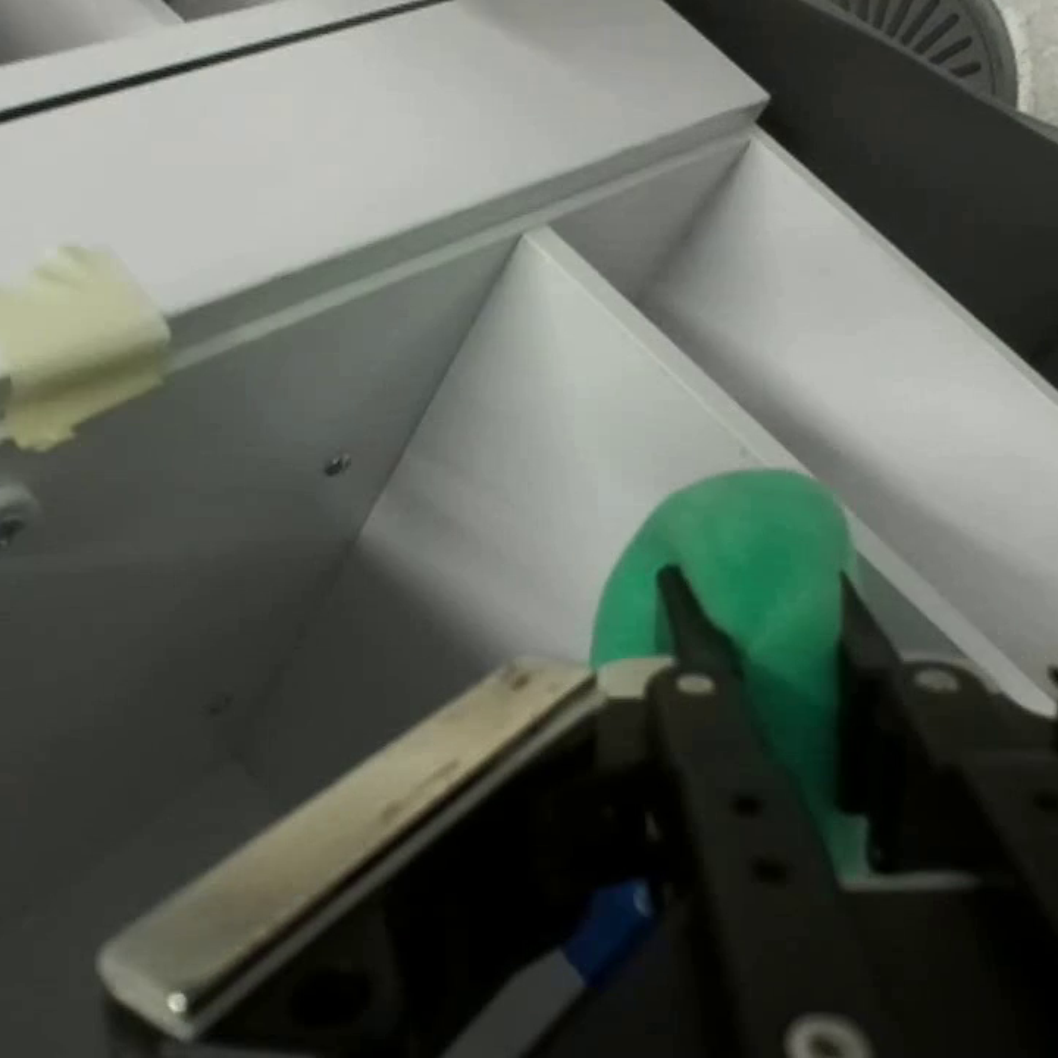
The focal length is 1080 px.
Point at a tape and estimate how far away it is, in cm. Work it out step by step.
Pixel: (75, 325)
Opposite edges: (34, 274), (105, 411)
Apparent size = √((105 − 34)² + (411 − 274)²) = 154 px
Real size ≈ 2.2 cm
Depth = focal length × real size / apparent size = 1080 × 2.2 / 154 = 15.4 cm
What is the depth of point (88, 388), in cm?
15.9
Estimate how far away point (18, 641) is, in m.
0.197
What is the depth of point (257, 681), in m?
0.334
